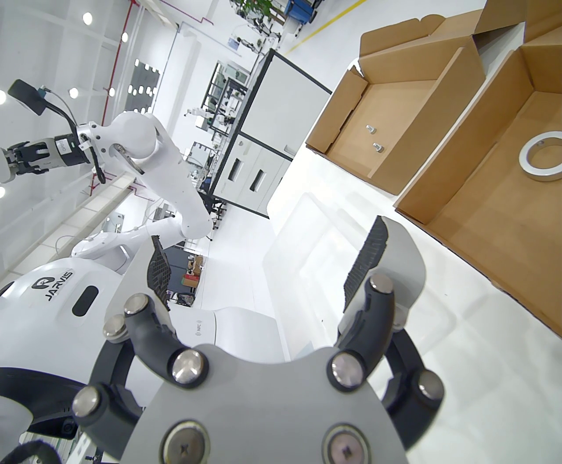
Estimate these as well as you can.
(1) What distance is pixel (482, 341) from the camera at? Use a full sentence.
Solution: The camera's distance to pixel (482, 341) comes out to 7.5 inches.
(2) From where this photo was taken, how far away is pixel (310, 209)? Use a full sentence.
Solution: The estimated depth of pixel (310, 209) from the camera is 17.2 inches.
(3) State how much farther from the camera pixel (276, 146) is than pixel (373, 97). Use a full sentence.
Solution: The front-to-back separation from pixel (373, 97) back to pixel (276, 146) is 24.0 inches.
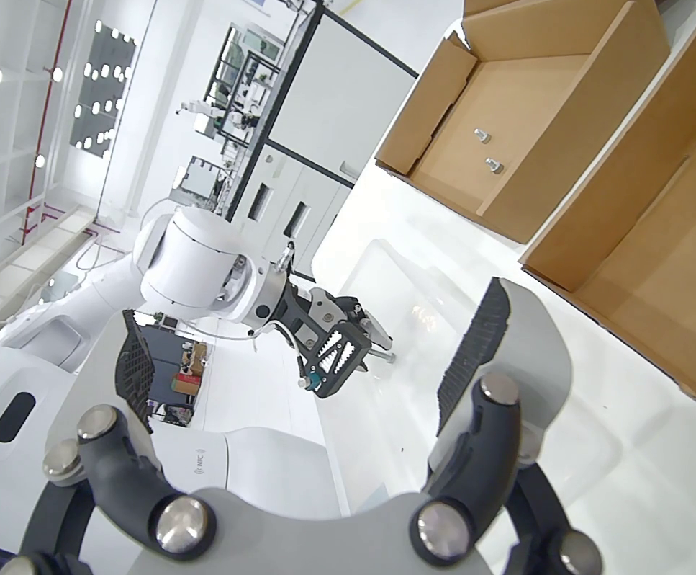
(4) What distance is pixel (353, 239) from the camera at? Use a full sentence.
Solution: The camera's distance to pixel (353, 239) comes out to 28.9 inches.
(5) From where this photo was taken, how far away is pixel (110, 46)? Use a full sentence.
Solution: The estimated depth of pixel (110, 46) from the camera is 181.0 inches.
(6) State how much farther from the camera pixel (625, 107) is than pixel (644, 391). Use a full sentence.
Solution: The front-to-back separation from pixel (644, 391) back to pixel (625, 107) is 3.0 inches.
